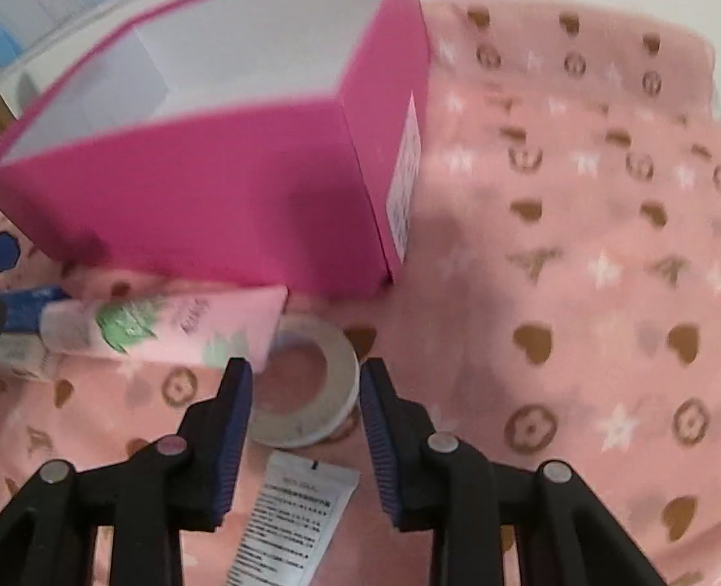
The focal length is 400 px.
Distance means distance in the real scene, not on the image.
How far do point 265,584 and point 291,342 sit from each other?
0.103 meters

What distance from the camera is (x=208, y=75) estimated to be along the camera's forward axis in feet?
1.119

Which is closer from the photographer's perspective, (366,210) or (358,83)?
(358,83)

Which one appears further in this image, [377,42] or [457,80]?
[457,80]

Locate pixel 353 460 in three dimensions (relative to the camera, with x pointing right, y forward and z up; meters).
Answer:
(-0.001, 0.141, -0.064)

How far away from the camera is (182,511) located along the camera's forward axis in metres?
0.062

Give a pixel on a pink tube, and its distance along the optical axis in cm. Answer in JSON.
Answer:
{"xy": [165, 327], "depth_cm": 16.1}

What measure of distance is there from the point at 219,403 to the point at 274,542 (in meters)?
0.064

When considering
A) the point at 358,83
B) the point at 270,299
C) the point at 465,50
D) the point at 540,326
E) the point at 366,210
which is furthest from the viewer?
the point at 465,50

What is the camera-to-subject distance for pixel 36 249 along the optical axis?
27.0cm

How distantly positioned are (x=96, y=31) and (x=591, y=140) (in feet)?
1.756

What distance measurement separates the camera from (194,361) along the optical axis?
0.158m

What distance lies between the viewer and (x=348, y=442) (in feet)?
0.477

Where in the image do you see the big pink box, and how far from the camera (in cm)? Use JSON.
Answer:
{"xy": [215, 189], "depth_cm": 13.3}

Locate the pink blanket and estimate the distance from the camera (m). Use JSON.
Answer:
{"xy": [606, 253], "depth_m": 0.167}

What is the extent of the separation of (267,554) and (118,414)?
0.111 meters

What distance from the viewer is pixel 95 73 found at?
262mm

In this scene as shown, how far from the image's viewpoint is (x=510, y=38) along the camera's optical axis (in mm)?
255

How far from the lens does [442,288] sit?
0.176 metres

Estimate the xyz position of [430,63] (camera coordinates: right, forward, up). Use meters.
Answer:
(0.064, 0.283, 0.186)

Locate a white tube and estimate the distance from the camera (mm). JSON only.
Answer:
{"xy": [274, 561], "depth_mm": 109}
